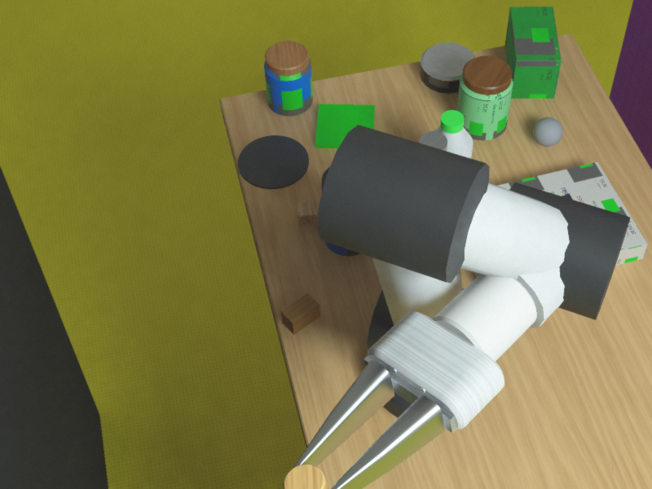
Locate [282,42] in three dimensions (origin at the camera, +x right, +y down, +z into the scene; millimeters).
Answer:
(-64, -294, 1533)

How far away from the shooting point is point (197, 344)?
2.329 meters

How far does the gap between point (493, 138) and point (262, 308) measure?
991 mm

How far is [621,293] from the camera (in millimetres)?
1355

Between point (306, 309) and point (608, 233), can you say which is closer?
point (608, 233)

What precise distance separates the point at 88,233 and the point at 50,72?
0.604 metres

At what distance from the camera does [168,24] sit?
301.2 centimetres

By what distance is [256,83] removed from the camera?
2.848 meters

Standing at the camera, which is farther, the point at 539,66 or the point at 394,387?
the point at 539,66

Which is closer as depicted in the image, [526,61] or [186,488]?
[526,61]

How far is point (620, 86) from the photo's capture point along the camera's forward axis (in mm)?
1776

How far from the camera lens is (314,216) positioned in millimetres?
1423

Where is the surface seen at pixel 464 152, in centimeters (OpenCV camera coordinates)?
(18.2, -12.0, 137.5)

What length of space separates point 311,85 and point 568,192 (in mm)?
409

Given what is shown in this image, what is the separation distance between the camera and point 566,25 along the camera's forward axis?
295.9cm

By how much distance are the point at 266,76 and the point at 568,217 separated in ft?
2.192

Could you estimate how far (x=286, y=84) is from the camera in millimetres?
1516
